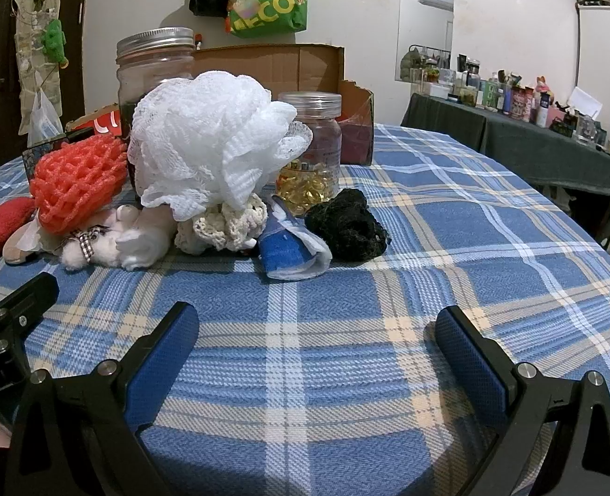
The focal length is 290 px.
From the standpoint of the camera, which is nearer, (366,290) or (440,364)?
(440,364)

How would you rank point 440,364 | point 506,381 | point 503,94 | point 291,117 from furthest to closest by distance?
point 503,94
point 291,117
point 440,364
point 506,381

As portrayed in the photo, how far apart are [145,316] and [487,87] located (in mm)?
1549

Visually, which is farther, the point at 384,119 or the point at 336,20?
the point at 384,119

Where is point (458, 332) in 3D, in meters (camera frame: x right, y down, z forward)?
(0.052, 0.030, 0.087)

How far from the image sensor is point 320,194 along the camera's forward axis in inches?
7.24

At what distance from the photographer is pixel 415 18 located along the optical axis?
0.975 meters

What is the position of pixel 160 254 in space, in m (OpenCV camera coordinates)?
(-0.074, 0.005, 0.135)

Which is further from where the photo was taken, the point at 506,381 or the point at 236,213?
the point at 236,213

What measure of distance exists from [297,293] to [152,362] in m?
0.069

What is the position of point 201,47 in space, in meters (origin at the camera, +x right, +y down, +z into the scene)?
(-0.513, -0.945, 1.069)

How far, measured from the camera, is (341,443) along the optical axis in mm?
71

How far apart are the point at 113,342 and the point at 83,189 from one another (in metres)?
0.089

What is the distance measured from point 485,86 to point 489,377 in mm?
1507

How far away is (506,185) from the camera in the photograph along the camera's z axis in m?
0.250

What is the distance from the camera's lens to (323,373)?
0.307 feet

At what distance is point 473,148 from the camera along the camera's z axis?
72.3 centimetres

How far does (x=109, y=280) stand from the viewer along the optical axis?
12.6 cm

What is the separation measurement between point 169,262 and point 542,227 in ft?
0.860

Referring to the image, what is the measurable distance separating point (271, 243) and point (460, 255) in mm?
104

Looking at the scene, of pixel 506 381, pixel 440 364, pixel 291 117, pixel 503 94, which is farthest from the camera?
pixel 503 94

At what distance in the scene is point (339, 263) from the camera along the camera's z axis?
14.3 cm

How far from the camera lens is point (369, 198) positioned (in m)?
0.207
